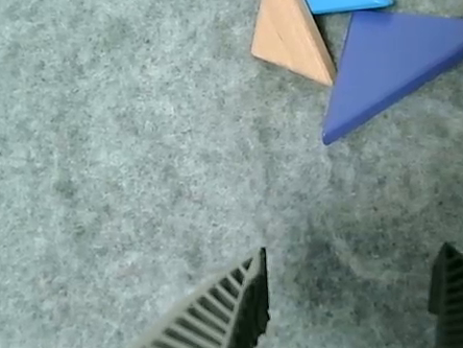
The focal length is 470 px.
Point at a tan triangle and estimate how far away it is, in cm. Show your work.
Location: (289, 42)
Edge pixels: (253, 39), (310, 14)
Span in the image = √((310 − 253)² + (39 − 14)²) = 62 px
Actual span ≈ 1.9 cm
Distance from the camera = focal length × actual span ÷ span in the image = 470 × 1.9 ÷ 62 = 14.4 cm
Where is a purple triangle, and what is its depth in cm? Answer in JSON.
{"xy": [395, 50], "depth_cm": 14.0}
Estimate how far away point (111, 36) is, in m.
0.173
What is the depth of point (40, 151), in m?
0.168
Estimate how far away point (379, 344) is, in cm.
12.7
